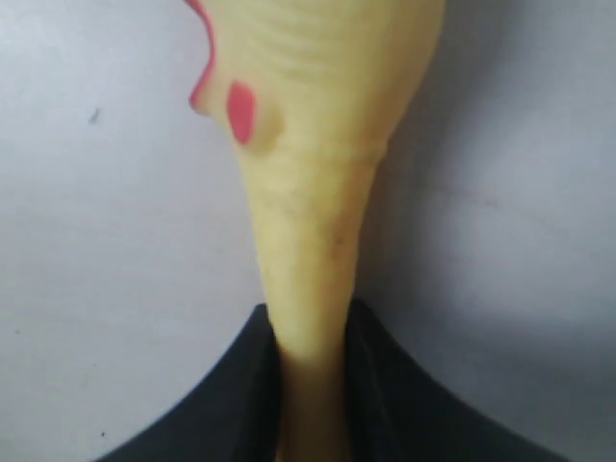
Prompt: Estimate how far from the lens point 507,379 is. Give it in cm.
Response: 10.9

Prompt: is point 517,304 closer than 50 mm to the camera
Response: nope

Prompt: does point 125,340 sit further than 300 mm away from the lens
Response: nope

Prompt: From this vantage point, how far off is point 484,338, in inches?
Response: 4.4

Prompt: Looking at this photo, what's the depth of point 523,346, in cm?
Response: 10.5

